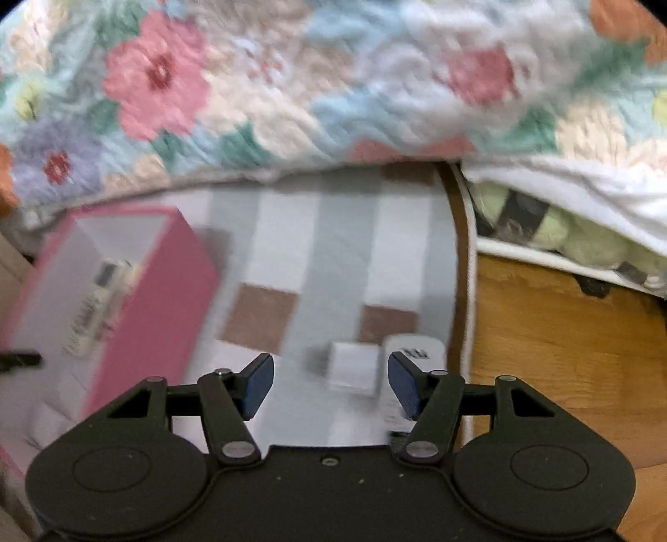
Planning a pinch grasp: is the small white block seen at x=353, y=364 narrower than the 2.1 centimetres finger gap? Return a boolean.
false
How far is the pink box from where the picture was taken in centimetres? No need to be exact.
The pink box sits about 23 centimetres away.
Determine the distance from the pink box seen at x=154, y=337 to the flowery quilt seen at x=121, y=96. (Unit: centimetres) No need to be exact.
Just about 27 centimetres.
